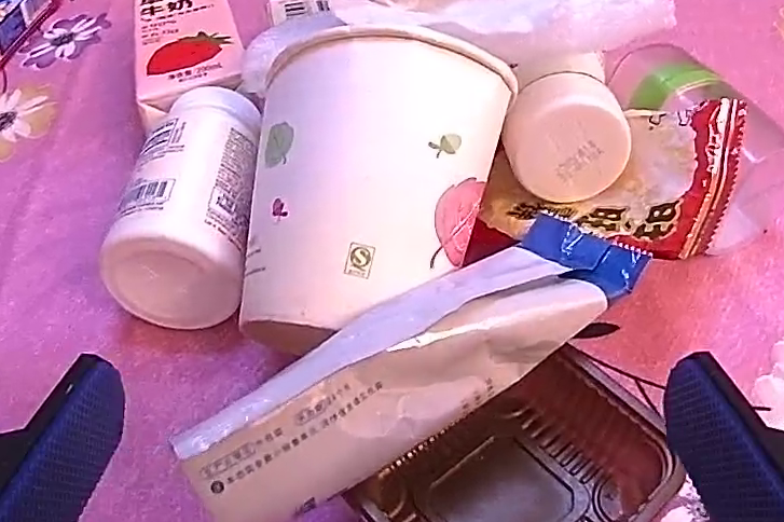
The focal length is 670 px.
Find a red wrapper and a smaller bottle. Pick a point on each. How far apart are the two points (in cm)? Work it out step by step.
Red wrapper: at (649, 182), depth ≈ 20.8 cm
Smaller bottle: at (568, 141), depth ≈ 20.9 cm
Gap in the image plane ≈ 3.1 cm
Depth gap = 20.9 − 20.8 = 0.1 cm
Straight-line distance = √(gap in the image plane² + depth gap²) = √(3.1² + 0.1²) = 3.1 cm
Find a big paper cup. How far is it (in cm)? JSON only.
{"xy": [379, 174], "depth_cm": 17.6}
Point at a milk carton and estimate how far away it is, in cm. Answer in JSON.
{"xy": [182, 42], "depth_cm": 28.1}
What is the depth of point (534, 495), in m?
0.162
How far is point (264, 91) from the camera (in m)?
0.222
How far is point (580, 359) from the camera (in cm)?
16.7
